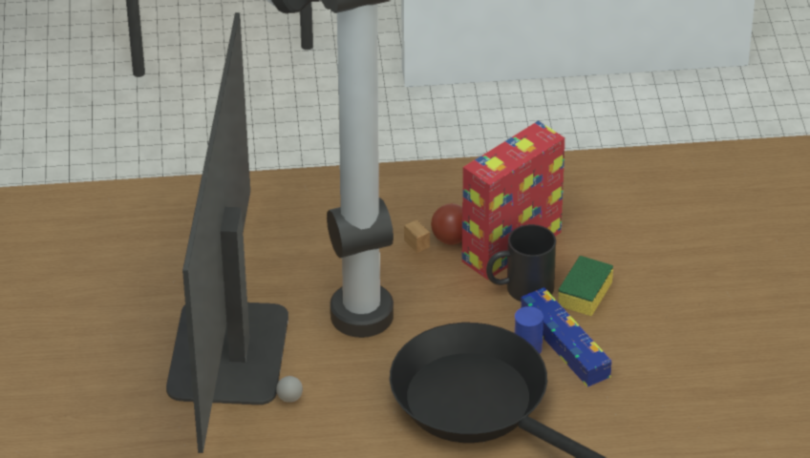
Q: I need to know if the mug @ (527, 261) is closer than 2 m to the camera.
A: No.
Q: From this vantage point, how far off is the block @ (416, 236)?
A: Approximately 4.30 m.
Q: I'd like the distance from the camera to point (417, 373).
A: Approximately 4.11 m.
